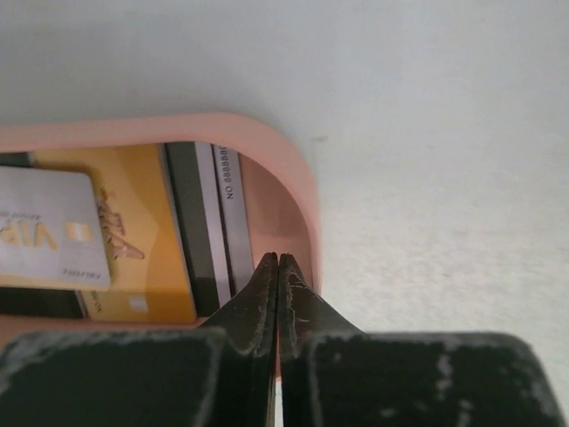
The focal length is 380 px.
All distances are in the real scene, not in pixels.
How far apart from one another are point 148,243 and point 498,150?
5.61 inches

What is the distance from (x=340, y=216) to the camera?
158 millimetres

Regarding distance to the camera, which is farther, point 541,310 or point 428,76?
point 541,310

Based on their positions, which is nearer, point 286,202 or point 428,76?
point 428,76

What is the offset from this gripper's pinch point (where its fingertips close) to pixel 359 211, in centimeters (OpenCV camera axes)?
(3.3, -1.9, 0.7)

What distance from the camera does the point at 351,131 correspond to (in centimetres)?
14.3

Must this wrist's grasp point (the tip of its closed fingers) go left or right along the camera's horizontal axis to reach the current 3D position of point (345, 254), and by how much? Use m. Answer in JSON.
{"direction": "right", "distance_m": 0.028}

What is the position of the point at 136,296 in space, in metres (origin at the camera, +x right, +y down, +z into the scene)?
(-0.068, 0.038, 0.175)

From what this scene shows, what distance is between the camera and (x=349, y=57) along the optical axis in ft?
0.433

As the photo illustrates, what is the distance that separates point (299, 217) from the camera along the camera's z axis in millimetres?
155

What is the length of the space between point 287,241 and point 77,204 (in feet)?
0.286

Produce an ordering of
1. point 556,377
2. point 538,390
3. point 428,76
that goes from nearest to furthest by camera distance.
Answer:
1. point 538,390
2. point 428,76
3. point 556,377

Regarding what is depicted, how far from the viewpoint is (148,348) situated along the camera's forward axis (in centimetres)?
3.3

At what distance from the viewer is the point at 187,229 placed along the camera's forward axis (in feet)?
0.525

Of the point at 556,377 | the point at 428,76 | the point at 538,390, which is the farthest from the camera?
the point at 556,377

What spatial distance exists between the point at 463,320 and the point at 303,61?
0.131m

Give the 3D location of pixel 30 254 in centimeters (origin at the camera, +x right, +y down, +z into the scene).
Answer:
(-11.2, 1.8, 16.6)

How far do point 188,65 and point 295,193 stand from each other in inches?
2.47

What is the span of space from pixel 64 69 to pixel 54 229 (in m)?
0.065

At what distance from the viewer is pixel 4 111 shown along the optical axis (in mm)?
159

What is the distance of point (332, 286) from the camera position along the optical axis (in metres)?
0.173

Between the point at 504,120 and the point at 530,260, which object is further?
the point at 530,260

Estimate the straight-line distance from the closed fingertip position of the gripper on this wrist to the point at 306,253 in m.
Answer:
0.017

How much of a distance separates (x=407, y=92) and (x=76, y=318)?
179 millimetres

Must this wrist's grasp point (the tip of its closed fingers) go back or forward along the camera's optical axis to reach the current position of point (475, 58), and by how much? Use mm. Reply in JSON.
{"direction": "back", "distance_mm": 23}

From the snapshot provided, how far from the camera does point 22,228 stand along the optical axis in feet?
0.527

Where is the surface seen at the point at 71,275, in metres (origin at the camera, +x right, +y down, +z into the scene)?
(-0.095, 0.028, 0.170)
